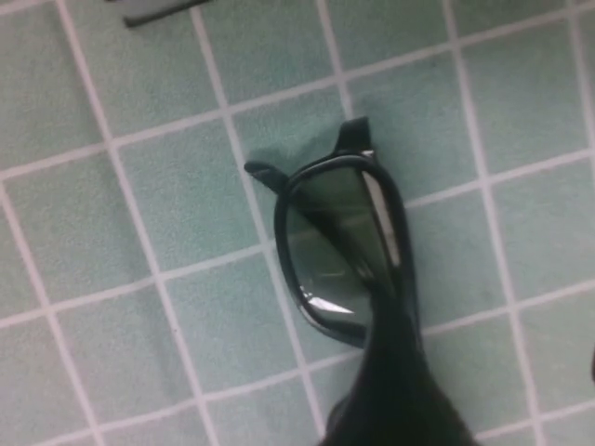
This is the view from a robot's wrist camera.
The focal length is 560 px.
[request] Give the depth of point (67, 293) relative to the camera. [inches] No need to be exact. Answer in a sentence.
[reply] From where the picture was taken, point (67, 293) is about 8 in away.
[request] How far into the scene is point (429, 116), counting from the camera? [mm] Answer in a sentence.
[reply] Point (429, 116) lies at roughly 195 mm from the camera.
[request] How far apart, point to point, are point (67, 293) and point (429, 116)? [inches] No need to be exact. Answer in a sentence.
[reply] The distance from point (67, 293) to point (429, 116) is 5 in.
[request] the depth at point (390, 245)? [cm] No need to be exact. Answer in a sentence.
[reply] The camera is separated from point (390, 245) by 20 cm.
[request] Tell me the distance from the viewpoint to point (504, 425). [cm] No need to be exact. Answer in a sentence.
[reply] The distance between the lens and point (504, 425) is 22 cm.
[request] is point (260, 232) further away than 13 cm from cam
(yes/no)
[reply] yes
